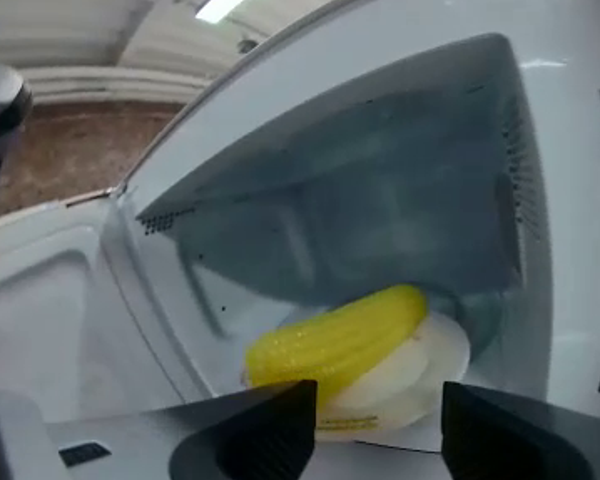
Going by depth from the camera, is the spot at [146, 301] the nearer one relative to the spot at [579, 181]? -> no
How much distance separates the camera from the spot at [562, 109]? -> ~5.2 cm
Tell me the distance from the camera to the spot at [572, 360]. -> ~5.6 cm
Compute the depth of the spot at [569, 360] in camera coordinates. -> ~5.7 cm
How far does the camera sit from the spot at [149, 221]? -> ~24.6 cm
Find the distance between the spot at [146, 301] and the spot at [569, 360]. -> ~30.5 cm
I'd like the distance from the camera to the spot at [580, 261]. -> ~5.3 cm
